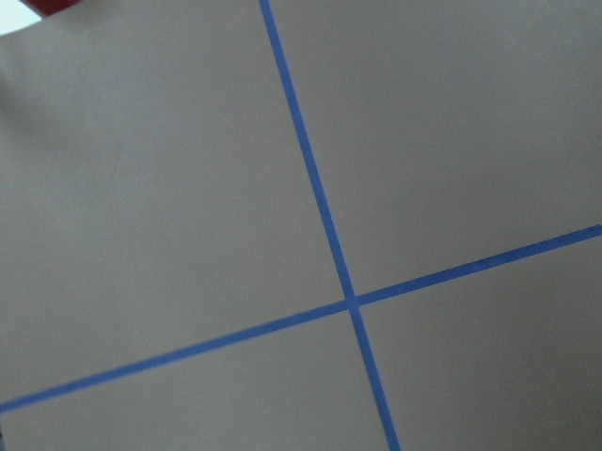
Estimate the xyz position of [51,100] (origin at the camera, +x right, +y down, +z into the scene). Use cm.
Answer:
(-27.7, -14.2, 48.2)

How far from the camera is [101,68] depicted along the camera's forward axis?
476 mm

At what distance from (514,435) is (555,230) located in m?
0.186

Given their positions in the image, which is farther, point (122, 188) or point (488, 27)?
point (122, 188)

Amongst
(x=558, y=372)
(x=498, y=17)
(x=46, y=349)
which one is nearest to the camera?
(x=558, y=372)

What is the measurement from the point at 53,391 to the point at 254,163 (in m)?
0.318

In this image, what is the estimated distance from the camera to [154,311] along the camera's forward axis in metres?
0.445

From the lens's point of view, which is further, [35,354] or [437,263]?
[35,354]

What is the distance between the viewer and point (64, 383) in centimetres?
45.4

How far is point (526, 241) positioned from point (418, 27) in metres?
0.230

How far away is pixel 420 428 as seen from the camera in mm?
398

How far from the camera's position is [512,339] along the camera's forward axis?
0.393 m

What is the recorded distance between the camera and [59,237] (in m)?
0.468

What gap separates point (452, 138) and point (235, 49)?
0.782ft

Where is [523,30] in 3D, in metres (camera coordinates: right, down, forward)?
(0.210, -0.187, 0.412)

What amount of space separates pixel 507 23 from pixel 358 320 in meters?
0.317

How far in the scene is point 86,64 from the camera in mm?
480

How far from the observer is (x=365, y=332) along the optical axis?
1.354 ft

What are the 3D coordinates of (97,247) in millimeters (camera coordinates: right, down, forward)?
(-215, 21, 461)

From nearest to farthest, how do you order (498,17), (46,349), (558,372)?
(558,372) < (498,17) < (46,349)

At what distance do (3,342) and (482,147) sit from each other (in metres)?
0.532

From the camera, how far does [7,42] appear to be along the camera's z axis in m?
0.496

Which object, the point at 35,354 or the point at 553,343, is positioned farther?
the point at 35,354
